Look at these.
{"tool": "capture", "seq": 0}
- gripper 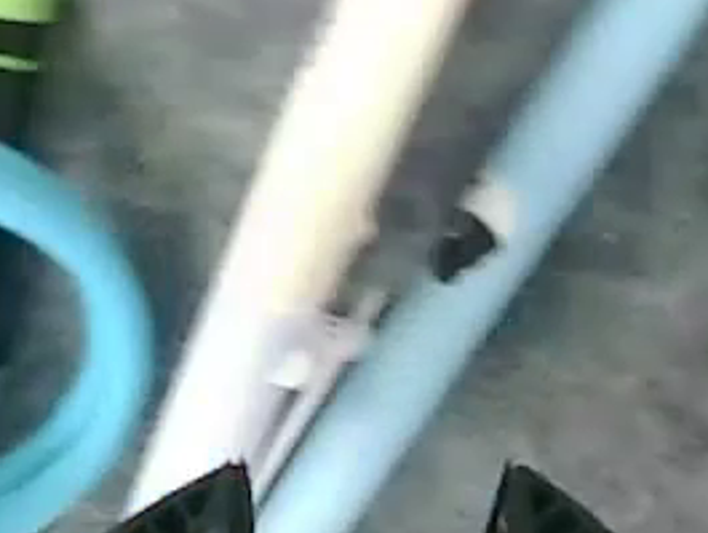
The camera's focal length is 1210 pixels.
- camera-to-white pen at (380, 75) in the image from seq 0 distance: 12.1 cm
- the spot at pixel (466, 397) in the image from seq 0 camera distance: 15.1 cm
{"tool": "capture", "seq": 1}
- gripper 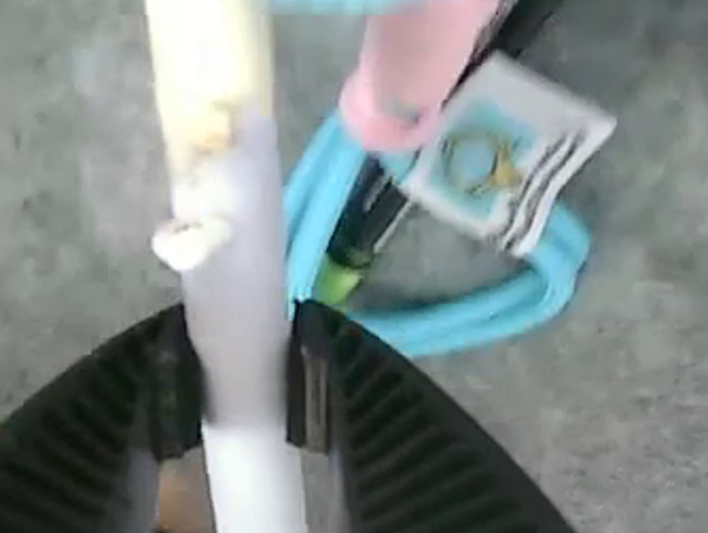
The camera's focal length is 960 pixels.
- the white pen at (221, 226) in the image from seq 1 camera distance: 11.4 cm
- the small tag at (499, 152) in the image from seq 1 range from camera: 17.9 cm
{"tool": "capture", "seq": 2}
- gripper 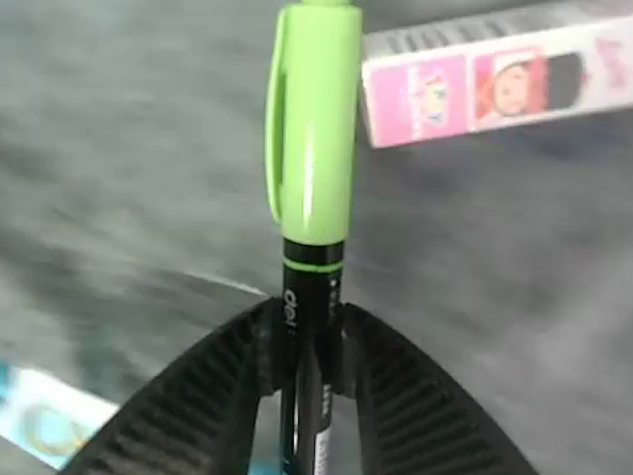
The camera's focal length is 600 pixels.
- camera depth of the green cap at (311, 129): 10.2 cm
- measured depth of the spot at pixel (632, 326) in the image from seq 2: 13.5 cm
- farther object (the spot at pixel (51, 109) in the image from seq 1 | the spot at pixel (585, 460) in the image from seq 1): The spot at pixel (585, 460) in the image from seq 1
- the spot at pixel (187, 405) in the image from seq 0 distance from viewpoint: 13.8 cm
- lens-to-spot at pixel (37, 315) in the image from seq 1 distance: 21.3 cm
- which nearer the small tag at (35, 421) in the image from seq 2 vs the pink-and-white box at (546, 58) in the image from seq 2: The pink-and-white box
